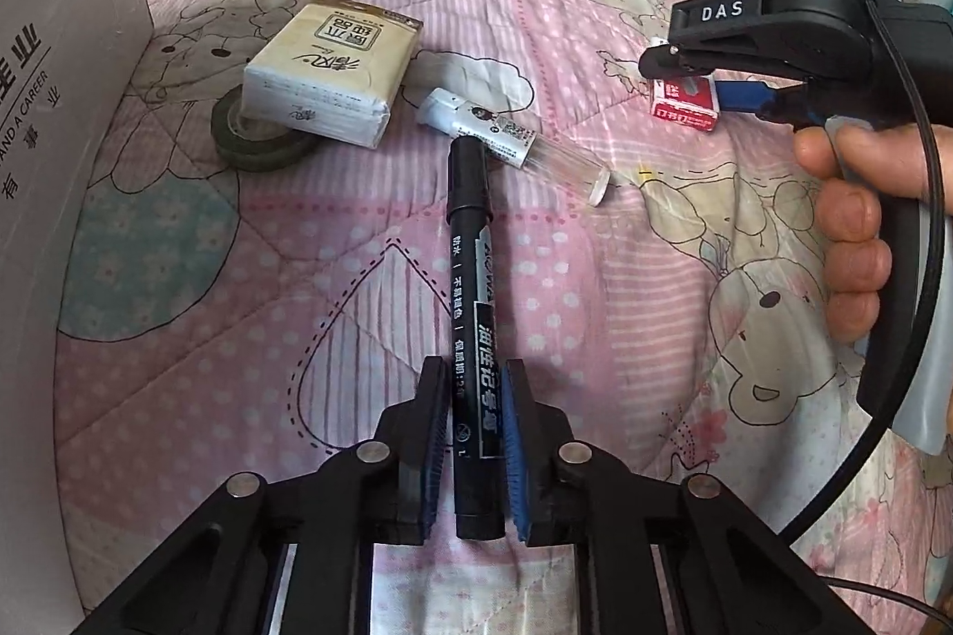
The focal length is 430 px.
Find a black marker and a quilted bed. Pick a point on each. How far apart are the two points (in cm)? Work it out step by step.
Black marker: pixel (470, 290), depth ~ 12.9 cm
Quilted bed: pixel (348, 276), depth ~ 13.4 cm
Offset in the image plane ~ 4.0 cm
Depth offset = 13.4 - 12.9 = 0.5 cm
Total distance = sqrt(offset in the image plane**2 + depth offset**2) = sqrt(4.0**2 + 0.5**2) = 4.0 cm
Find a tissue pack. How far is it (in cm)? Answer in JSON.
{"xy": [327, 69], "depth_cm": 13.0}
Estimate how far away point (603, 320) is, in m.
0.143
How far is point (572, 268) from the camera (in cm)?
15.0
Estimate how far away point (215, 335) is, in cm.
11.6
